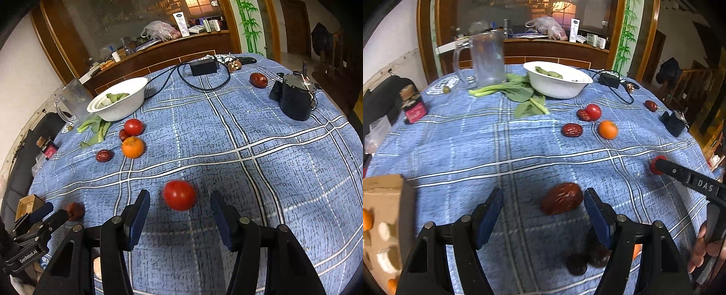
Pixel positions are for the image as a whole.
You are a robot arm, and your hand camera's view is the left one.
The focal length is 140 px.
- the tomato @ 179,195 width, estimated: 32 mm
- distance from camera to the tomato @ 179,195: 117 mm
